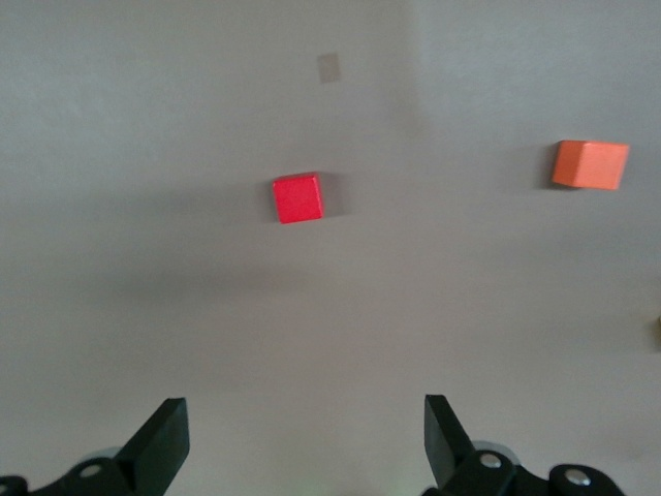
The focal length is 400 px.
> Give me the range from the camera to the orange cube.
A: 65 centimetres B: 43 centimetres
B: 43 centimetres
> What would you say the width of the orange cube is?
A: 5 centimetres B: 11 centimetres
A: 5 centimetres
> What's the camera depth reading for the red block?
A: 67 centimetres B: 45 centimetres
B: 45 centimetres
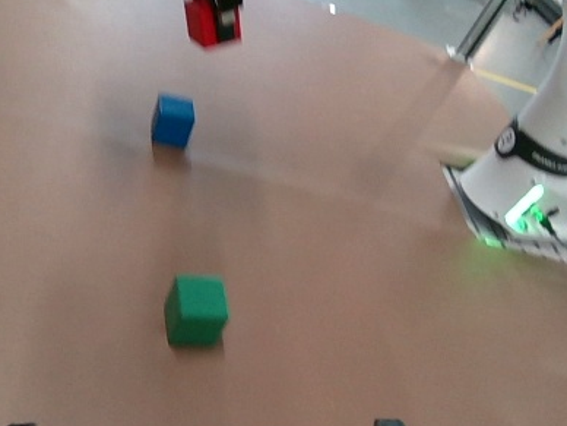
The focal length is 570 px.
> Give me the range from the camera to the green cube at pixel 196,311.
A: 7 centimetres B: 14 centimetres C: 28 centimetres D: 54 centimetres
D: 54 centimetres
> What would you say the width of the blue cube at pixel 174,122 is?
A: 4 centimetres B: 9 centimetres C: 6 centimetres
C: 6 centimetres
> What's the camera depth reading for the blue cube at pixel 174,122?
A: 78 centimetres B: 119 centimetres C: 182 centimetres
A: 78 centimetres
